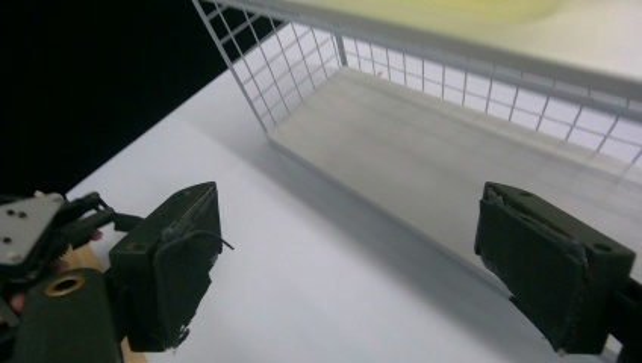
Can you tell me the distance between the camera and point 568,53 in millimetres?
110

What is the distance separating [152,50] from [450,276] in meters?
0.612

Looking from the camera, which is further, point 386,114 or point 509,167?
point 386,114

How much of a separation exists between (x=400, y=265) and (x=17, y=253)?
304 millimetres

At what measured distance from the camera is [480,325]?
246mm

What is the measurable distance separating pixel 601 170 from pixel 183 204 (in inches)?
13.07

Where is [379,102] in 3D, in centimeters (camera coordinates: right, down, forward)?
(7.1, -9.6, 39.3)

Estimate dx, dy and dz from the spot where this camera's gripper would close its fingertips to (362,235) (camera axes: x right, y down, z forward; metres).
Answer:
(0.032, 0.042, 0.202)

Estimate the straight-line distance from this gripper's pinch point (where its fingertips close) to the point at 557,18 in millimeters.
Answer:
106

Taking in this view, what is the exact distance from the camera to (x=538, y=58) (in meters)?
0.114

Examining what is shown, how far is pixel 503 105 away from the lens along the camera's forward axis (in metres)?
0.319

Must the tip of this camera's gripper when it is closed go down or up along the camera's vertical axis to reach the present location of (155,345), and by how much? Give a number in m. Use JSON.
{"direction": "down", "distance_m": 0.027}

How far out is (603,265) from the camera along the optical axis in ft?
0.201

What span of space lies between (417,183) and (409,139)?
5.7 cm

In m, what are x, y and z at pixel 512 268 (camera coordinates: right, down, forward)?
(0.049, 0.022, 0.082)

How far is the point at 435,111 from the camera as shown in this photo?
361 millimetres

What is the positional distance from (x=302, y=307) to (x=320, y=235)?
0.071m

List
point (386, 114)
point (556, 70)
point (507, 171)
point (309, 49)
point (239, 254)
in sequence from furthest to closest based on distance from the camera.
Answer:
point (309, 49) → point (386, 114) → point (239, 254) → point (507, 171) → point (556, 70)

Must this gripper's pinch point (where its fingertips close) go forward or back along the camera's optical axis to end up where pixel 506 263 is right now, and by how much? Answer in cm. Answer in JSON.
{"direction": "back", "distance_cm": 2.8}

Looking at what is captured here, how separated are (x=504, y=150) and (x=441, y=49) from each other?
8.36 inches

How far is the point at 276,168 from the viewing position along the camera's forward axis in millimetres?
395

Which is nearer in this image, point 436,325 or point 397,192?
point 436,325

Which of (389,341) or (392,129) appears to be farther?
(392,129)

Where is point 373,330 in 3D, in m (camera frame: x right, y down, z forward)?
(0.043, 0.120, 0.264)

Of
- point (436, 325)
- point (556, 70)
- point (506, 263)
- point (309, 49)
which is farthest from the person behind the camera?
point (309, 49)

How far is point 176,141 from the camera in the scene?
0.478 metres

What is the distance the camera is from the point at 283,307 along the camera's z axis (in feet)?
0.969
